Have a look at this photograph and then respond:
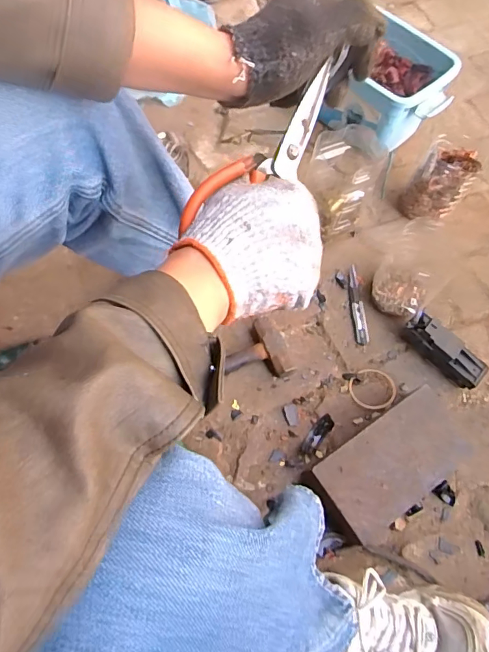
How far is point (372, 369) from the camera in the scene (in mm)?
747

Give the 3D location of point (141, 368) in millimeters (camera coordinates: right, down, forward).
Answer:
(-45, 19, 205)

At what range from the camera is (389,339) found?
76.9 cm

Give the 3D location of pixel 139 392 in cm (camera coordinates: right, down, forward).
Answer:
(-4.5, 2.8, 20.1)

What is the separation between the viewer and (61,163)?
0.345m

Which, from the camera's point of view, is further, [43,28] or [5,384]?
[43,28]

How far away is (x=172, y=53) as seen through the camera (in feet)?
1.013

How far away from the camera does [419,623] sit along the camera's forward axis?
47.9 cm

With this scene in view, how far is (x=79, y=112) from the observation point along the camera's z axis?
1.124 feet

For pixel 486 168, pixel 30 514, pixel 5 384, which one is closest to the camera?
pixel 30 514

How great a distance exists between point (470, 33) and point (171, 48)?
112.4cm

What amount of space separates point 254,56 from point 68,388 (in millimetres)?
258

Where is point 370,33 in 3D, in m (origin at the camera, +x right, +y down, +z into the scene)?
(0.085, -0.197, 0.315)

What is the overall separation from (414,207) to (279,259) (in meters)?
0.626

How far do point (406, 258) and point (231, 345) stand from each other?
13.75 inches

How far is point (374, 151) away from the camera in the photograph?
2.413ft

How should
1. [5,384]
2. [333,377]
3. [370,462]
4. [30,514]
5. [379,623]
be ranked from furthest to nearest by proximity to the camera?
[333,377], [370,462], [379,623], [5,384], [30,514]

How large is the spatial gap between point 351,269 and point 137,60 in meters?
0.571

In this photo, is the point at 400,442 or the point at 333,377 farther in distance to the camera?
the point at 333,377

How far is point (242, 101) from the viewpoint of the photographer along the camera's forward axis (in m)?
0.349

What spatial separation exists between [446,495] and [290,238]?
531 millimetres

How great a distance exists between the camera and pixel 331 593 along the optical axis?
42.4 cm
